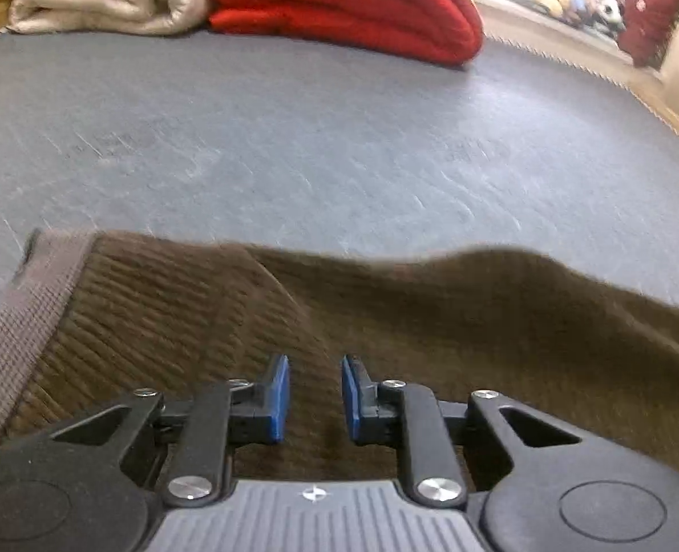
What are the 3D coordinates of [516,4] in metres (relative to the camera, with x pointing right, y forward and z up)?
(0.619, 1.149, 0.917)

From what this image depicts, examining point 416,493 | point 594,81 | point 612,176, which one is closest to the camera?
point 416,493

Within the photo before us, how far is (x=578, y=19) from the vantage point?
1.23 metres

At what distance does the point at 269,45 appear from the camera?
2.311 ft

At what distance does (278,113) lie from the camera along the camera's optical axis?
476 millimetres

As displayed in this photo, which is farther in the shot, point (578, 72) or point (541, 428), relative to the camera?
point (578, 72)

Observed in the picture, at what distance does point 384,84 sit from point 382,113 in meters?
0.13

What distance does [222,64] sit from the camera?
1.968 feet

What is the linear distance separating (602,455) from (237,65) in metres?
0.68

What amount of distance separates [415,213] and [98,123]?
0.37 meters

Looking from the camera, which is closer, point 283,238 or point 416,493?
point 416,493

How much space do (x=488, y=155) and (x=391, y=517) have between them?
493mm

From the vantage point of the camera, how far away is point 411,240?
33.4cm

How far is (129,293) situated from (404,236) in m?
0.21

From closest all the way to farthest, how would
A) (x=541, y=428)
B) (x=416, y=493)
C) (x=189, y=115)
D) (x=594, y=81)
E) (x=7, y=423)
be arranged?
(x=416, y=493) < (x=541, y=428) < (x=7, y=423) < (x=189, y=115) < (x=594, y=81)

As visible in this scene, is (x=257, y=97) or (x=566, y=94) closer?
(x=257, y=97)

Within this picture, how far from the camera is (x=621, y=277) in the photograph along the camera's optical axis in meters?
0.34

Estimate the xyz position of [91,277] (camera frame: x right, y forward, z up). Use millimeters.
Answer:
(-124, 188, -1)

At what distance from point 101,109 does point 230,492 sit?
52.8cm

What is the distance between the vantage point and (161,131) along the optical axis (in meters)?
0.41

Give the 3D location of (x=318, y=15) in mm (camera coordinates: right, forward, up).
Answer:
(-35, 722, 509)

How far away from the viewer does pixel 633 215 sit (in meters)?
0.45

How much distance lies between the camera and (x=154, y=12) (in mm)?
668
